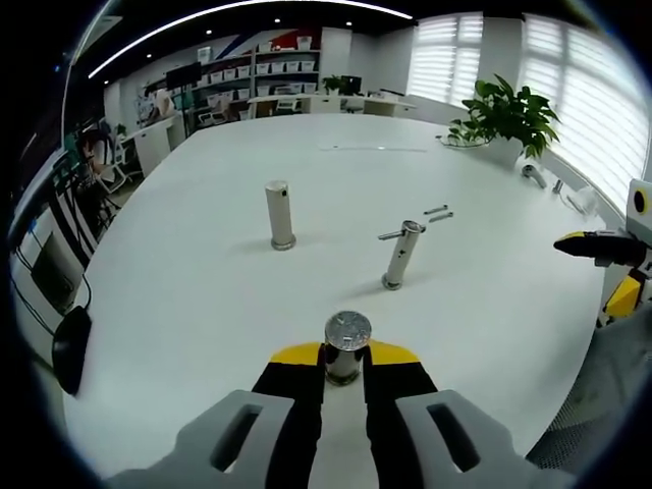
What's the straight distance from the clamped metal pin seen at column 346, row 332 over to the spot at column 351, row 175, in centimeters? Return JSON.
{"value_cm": 29.9}
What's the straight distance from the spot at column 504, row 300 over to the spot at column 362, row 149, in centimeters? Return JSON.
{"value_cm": 42.0}
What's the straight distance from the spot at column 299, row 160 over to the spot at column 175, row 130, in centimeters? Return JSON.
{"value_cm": 364.7}
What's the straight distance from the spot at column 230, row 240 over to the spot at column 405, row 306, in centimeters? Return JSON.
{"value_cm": 18.6}
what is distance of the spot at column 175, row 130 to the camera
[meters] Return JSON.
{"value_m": 2.302}
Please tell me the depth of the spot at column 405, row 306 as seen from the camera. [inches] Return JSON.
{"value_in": 6.6}
